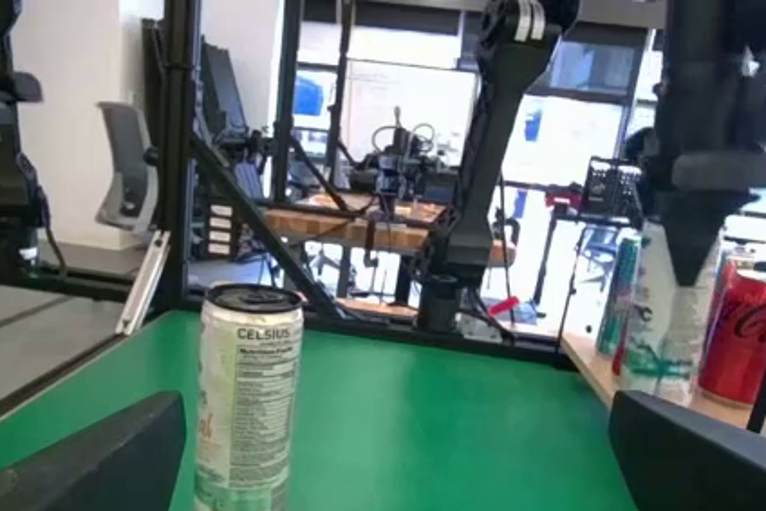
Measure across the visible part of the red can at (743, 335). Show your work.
Real span: about 12.3 cm
Edges: (723, 399), (764, 275)
Span in the image = sqrt((764 - 723)^2 + (399 - 275)^2) = 131 px
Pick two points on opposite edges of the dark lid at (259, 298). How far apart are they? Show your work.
Real span: about 5.3 cm
Edges: (206, 298), (300, 298)
Span in the image = 300 - 206 = 94 px
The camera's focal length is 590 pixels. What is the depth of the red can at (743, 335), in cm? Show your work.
Depth = focal length * real span / span in the image = 590 * 12.3 / 131 = 55.4 cm
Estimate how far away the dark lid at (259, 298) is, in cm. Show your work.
Depth = focal length * real span / span in the image = 590 * 5.3 / 94 = 33.3 cm
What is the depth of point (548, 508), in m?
0.464
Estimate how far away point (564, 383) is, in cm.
74.9
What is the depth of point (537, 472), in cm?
51.8
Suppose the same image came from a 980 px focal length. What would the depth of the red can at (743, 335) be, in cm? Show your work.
Depth = focal length * real span / span in the image = 980 * 12.3 / 131 = 92.0 cm
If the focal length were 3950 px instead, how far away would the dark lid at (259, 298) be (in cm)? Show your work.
Depth = focal length * real span / span in the image = 3950 * 5.3 / 94 = 222.7 cm
